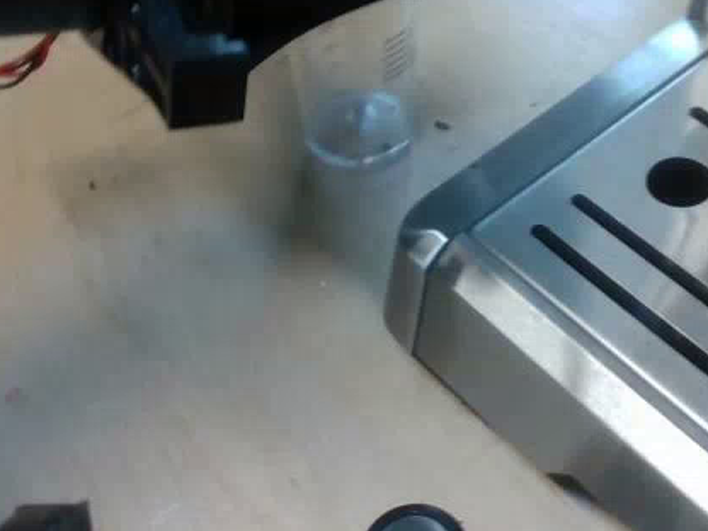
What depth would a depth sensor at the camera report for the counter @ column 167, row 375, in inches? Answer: That's 13.5 inches.
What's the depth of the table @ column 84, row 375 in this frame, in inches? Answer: It's 13.7 inches away.
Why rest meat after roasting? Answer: Resting lets the juices settle back into the meat so it stays moist when cut.
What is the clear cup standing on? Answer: The pale countertop
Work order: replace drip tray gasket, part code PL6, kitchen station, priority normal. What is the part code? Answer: PL6
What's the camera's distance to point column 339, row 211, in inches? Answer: Looks like 14.8 inches.
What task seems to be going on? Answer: Possibly making coffee
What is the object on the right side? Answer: It is a silver metal base with a slotted top, like the drip tray of a coffee machine.
